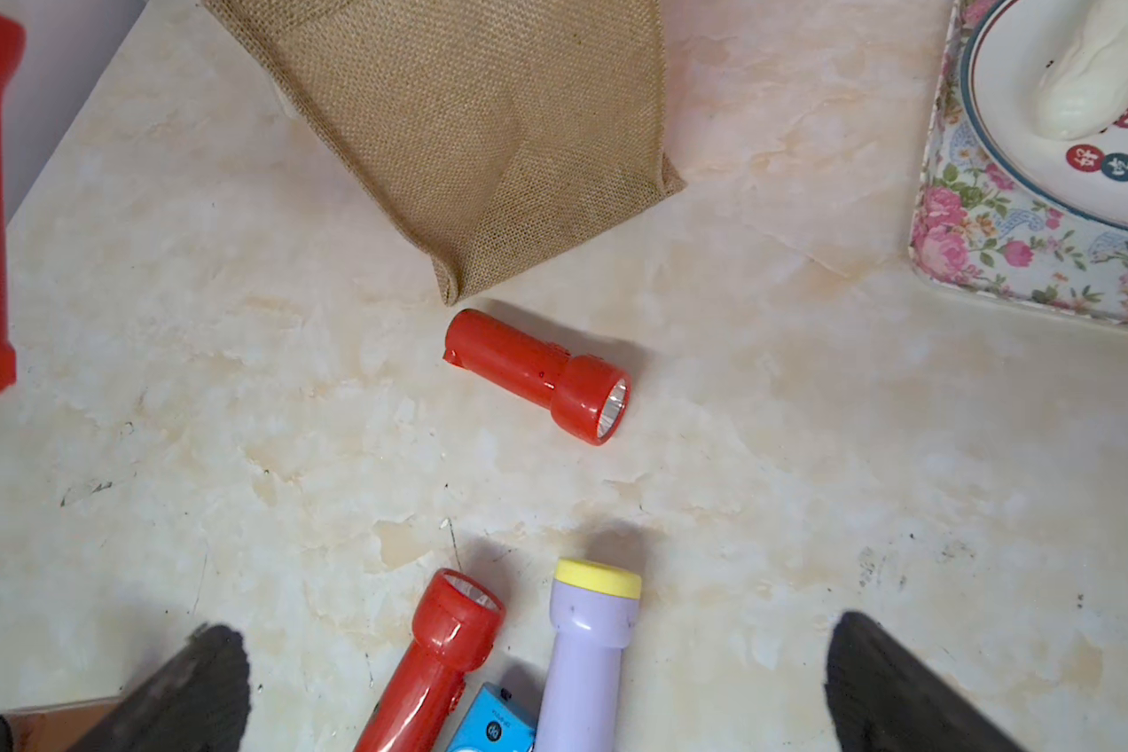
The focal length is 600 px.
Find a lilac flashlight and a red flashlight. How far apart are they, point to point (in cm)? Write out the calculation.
Lilac flashlight: at (596, 593), depth ≈ 29.6 cm
Red flashlight: at (460, 612), depth ≈ 31.1 cm
Gap in the image plane ≈ 7.1 cm
Depth gap = 31.1 − 29.6 = 1.5 cm
Straight-line distance = √(gap in the image plane² + depth gap²) = √(7.1² + 1.5²) = 7.3 cm
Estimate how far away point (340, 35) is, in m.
0.26
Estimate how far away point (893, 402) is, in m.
0.34
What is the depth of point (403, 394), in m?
0.42
